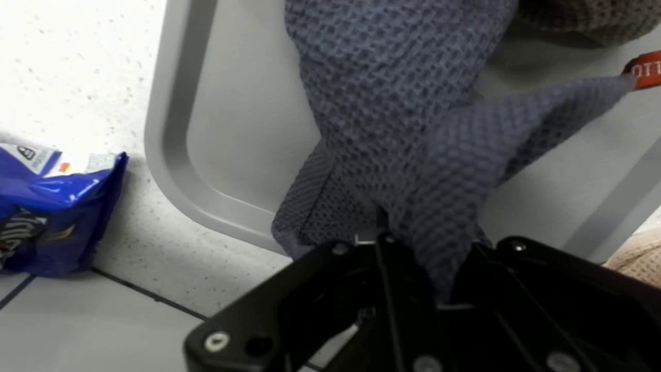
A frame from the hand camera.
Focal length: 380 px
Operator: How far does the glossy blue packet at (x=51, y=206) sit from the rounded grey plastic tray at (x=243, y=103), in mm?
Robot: 121 mm
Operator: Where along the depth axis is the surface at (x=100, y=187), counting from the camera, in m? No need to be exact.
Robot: 0.23 m
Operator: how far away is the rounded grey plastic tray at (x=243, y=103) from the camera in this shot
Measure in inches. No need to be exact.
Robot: 9 in
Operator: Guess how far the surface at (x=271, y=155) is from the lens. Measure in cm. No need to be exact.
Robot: 24 cm
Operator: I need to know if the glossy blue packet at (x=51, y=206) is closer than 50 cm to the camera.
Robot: yes
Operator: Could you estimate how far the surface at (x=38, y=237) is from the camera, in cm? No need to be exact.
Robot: 23 cm
